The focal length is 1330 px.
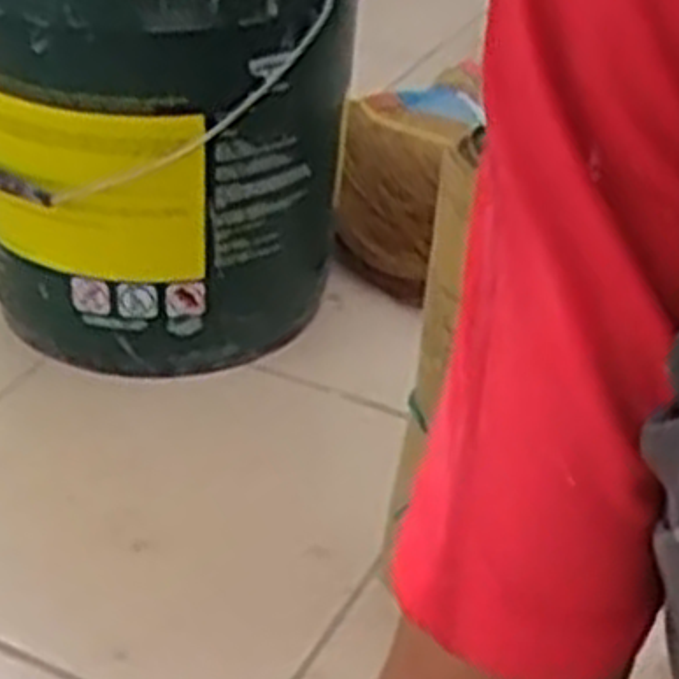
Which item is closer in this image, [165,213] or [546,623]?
[546,623]

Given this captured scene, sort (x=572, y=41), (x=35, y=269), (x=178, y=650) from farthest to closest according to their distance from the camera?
(x=35, y=269) > (x=178, y=650) > (x=572, y=41)

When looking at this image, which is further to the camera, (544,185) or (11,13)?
(11,13)

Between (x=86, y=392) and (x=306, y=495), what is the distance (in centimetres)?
19.7

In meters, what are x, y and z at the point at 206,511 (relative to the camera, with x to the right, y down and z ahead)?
(-0.084, 0.108, 0.841)

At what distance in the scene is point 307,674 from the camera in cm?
74.1

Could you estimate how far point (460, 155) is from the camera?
2.121 feet

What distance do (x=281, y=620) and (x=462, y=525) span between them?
18.54 inches

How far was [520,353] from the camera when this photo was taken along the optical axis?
1.007 ft

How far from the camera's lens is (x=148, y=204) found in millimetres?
870

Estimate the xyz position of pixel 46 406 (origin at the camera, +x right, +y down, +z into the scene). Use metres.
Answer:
(-0.206, 0.047, 0.943)

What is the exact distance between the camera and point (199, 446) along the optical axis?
35.49 inches

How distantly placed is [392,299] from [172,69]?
0.305 m

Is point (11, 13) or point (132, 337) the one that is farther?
point (132, 337)

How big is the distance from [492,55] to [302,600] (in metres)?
0.535

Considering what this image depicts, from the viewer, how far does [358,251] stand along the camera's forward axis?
1.062 meters

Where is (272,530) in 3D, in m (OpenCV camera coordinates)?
(-0.041, 0.118, 0.826)

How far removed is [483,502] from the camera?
31.7 centimetres

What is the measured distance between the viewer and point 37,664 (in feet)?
2.414

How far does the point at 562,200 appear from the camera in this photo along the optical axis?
0.291 metres

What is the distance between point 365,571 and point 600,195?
0.548 m

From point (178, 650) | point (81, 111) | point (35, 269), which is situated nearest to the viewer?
point (178, 650)
